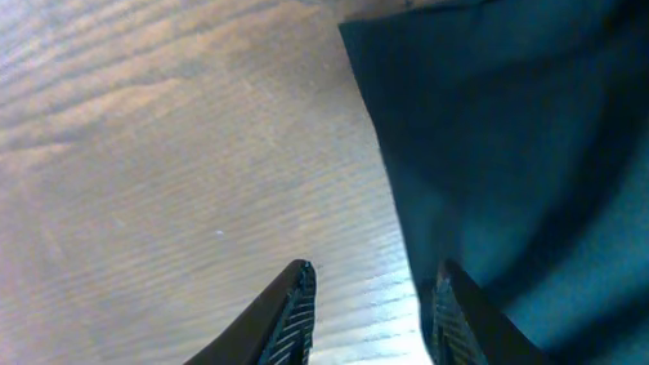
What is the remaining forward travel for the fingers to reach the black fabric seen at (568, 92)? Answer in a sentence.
Looking down the gripper's axis, the fingertips are behind the black fabric by 97 mm.
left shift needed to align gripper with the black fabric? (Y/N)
N.
